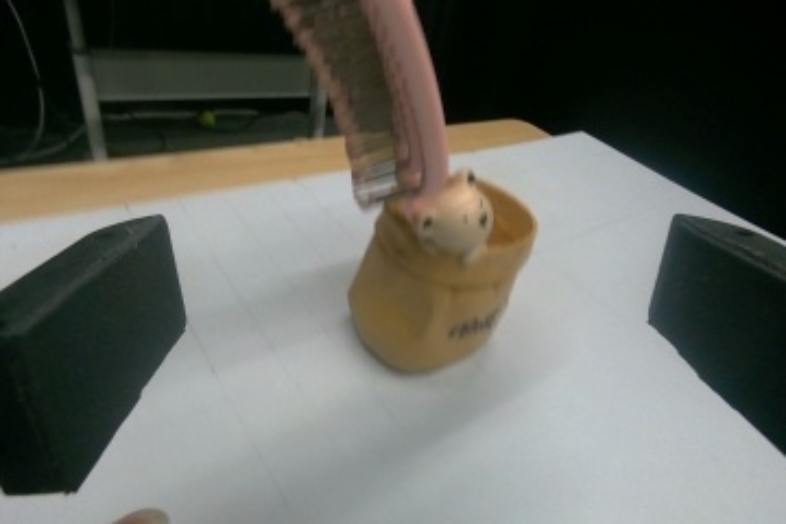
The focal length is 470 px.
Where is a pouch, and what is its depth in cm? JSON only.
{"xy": [444, 287], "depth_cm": 20.6}
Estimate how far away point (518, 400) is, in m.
0.24
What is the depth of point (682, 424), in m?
0.25
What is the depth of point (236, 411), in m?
0.20
